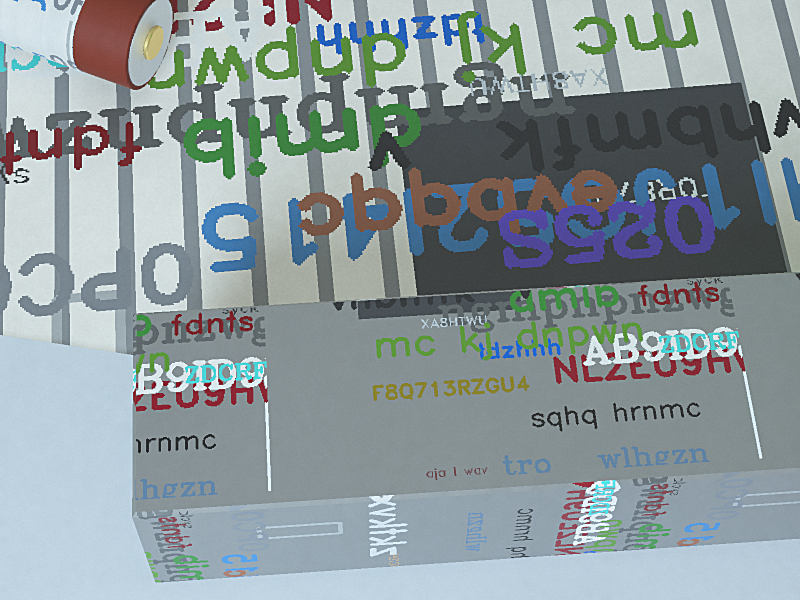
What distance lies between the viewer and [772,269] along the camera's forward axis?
0.416m

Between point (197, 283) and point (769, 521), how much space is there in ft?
0.480

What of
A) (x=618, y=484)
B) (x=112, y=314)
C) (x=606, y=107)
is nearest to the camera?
(x=618, y=484)

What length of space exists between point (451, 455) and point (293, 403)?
35mm

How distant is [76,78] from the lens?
0.444 meters

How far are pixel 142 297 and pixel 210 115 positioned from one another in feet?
0.182

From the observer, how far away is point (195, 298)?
1.351ft

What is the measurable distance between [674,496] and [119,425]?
0.425 ft

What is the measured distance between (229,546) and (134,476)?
28 mm

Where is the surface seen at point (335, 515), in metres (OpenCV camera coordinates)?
(-0.013, 0.044, 0.349)

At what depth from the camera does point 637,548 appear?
0.378m

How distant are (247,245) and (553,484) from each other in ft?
0.371

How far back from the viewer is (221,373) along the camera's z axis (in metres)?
0.357

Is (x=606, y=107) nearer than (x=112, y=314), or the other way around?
(x=112, y=314)

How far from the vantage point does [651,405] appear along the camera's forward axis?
1.160ft

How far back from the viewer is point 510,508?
0.352 m

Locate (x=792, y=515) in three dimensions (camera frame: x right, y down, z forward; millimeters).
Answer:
(85, 47, 367)

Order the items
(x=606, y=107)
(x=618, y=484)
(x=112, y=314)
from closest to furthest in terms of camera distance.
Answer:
(x=618, y=484), (x=112, y=314), (x=606, y=107)

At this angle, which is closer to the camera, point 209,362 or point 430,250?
point 209,362

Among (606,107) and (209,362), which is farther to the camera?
(606,107)

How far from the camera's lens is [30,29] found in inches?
16.89

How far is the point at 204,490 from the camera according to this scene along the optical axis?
0.344 metres

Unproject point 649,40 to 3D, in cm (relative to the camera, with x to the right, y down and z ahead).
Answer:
(6.6, -6.9, 45.0)
